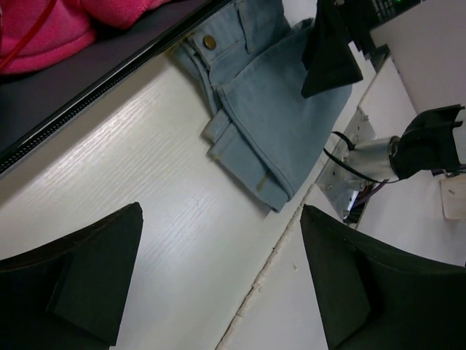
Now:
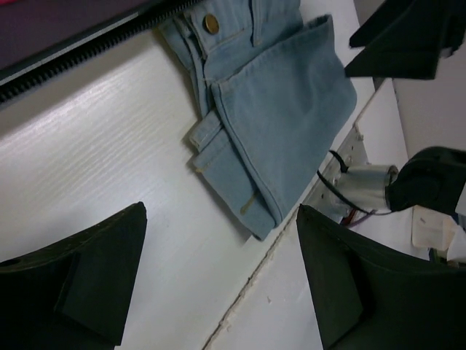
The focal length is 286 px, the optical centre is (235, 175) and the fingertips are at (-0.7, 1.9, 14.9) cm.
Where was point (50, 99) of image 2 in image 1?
[100, 116]
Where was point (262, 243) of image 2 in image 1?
[280, 215]
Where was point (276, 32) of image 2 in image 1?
[266, 38]
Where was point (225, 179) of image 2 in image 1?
[239, 162]
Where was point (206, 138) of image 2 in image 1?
[218, 131]
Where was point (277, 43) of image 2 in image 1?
[269, 47]
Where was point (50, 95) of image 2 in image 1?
[99, 113]
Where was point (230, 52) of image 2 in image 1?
[229, 61]
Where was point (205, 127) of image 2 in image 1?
[217, 123]
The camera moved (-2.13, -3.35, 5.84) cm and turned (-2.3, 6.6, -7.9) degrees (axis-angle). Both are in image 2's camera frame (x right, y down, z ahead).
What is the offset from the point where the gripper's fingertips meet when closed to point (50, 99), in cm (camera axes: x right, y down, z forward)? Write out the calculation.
Match in image 1: (100, 116)
Lens distortion: small
With the camera's turn undone = (100, 116) rotated by (2.3, -6.6, 7.9) degrees = (67, 78)
Shift in y = 78 - 99 = -21 px
Pixels from centre = 78 - 175 = -97 px
Depth = (focal length × move down - pixels from centre × move ahead) / shift = (286 × (-3.35) - (-97) × 5.84) / (-21) = (-958.1 - (-566.48)) / (-21) = -391.62 / (-21) = 18.6 cm
Right of the camera ≈ -12.2 cm
Down from the camera ≈ -5.0 cm
From the fingertips = (right, down, depth) - fingertips = (-12.2, -5.0, 18.6) - (-0.7, 1.9, 14.9) = (-11.5, -6.9, 3.7) cm
Would the fingertips close on that exact spot? no
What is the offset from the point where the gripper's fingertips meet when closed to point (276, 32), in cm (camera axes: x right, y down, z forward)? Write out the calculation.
Match in image 1: (266, 38)
Lens distortion: small
With the camera's turn undone = (266, 38) rotated by (2.3, -6.6, 7.9) degrees = (253, 28)
Shift in x = 253 - 276 = -23 px
Pixels from centre = 253 - 235 = 18 px
Depth = (focal length × move right - pixels from centre × move ahead) / shift = (286 × (-2.13) - 18 × 5.84) / (-23) = (-609.18 - 105.12) / (-23) = -714.3 / (-23) = 31.1 cm
Right of the camera = (x - centre x) × depth / focal length = (276 - 235) × 31.1 / 286 = 4.5 cm
Down from the camera = (y - centre y) × depth / focal length = (32 - 175) × 31.1 / 286 = -15.6 cm
From the fingertips = (right, down, depth) - fingertips = (4.5, -15.6, 31.1) - (-0.7, 1.9, 14.9) = (5.2, -17.5, 16.2) cm
Would the fingertips close on that exact spot? no
